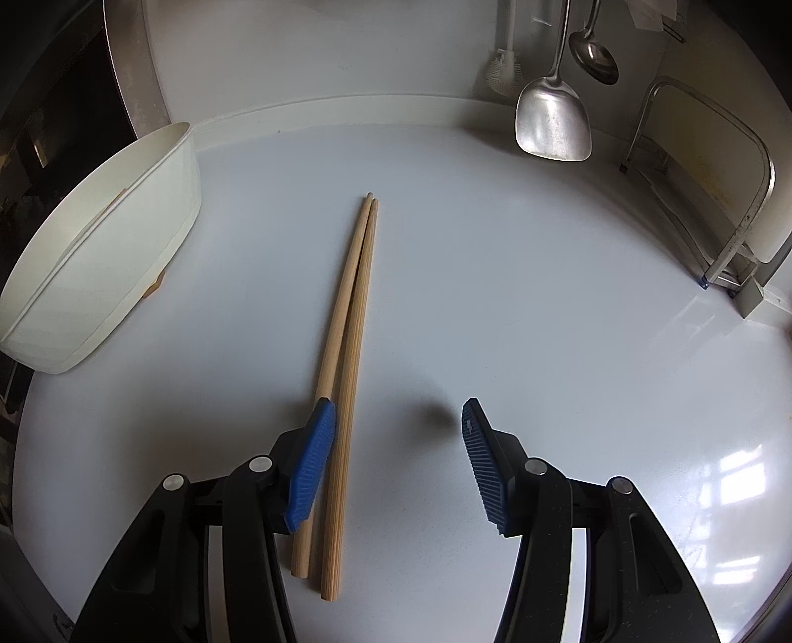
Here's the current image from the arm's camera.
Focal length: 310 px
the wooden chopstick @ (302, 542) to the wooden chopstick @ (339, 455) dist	41 mm
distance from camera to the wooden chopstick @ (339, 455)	117 mm
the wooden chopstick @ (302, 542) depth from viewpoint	97 mm
